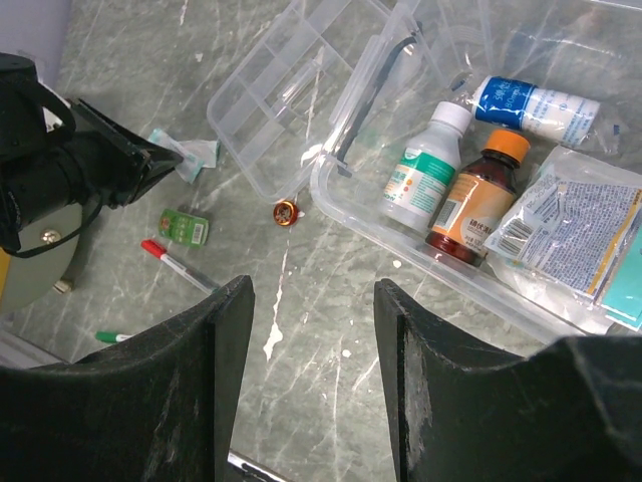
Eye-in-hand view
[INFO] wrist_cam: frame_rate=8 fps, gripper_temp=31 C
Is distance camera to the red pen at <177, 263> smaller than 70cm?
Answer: Yes.
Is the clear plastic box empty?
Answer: No, there are bottles and packets in it.
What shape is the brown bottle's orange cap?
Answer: Round, like a short cylinder
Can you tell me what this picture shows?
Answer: A black two-fingered gripper is above a grey, marked surface with a clear plastic box holding bottles and packets, and pens and other small items lie nearby.
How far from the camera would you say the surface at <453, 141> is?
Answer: 30.3cm.
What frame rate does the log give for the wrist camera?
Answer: The log gives a frame rate of 8 fps.
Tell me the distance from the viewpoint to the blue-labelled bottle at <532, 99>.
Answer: 27.8cm.
